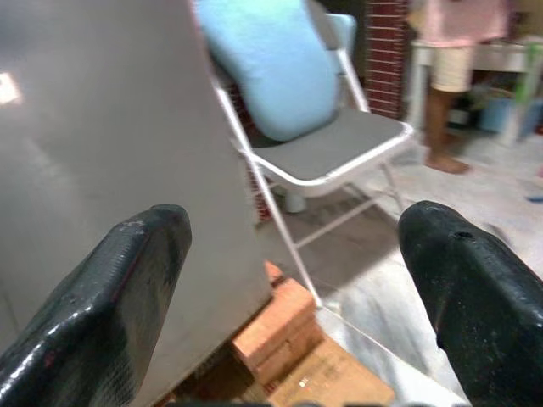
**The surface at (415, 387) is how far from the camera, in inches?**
31.3 inches

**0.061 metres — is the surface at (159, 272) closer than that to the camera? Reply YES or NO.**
NO

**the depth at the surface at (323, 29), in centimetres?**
101.4 centimetres

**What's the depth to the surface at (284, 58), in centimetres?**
89.5 centimetres

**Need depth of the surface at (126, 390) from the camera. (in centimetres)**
6.9 centimetres

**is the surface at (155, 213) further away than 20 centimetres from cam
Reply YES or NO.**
NO

